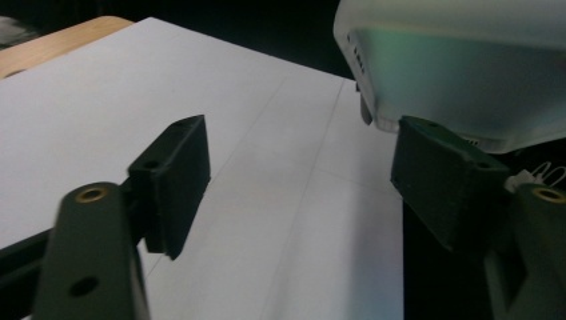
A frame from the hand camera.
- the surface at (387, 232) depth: 0.296 metres
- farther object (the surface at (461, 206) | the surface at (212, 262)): the surface at (212, 262)
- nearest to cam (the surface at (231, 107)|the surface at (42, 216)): the surface at (42, 216)
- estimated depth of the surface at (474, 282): 0.270 metres
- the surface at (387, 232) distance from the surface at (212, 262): 0.175 metres
